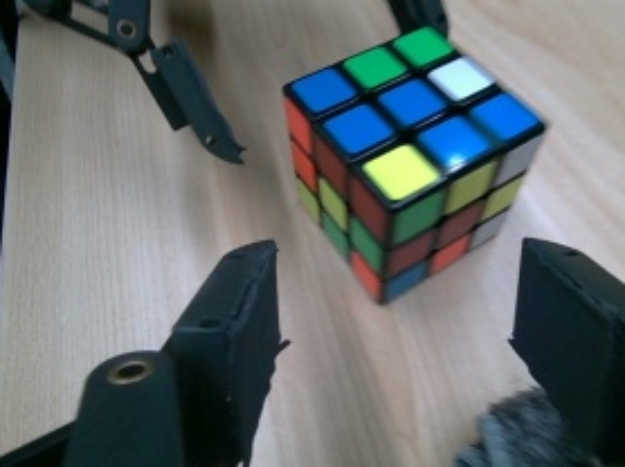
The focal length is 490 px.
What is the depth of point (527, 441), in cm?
12.4
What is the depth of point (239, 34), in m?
0.245
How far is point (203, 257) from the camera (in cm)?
17.8
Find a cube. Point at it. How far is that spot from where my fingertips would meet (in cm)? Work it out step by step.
Where the fingertips would meet: at (395, 268), depth ≈ 11.2 cm
Cube: at (414, 138), depth ≈ 13.4 cm
Ahead = object depth − fingertip depth = 13.4 − 11.2 = 2.2 cm
Right of the fingertips ≈ 0.7 cm
Down from the fingertips ≈ -3.4 cm
Distance = √(ahead² + right² + down²) = √(2.2² + 0.7² + (-3.4)²) = 4.1 cm
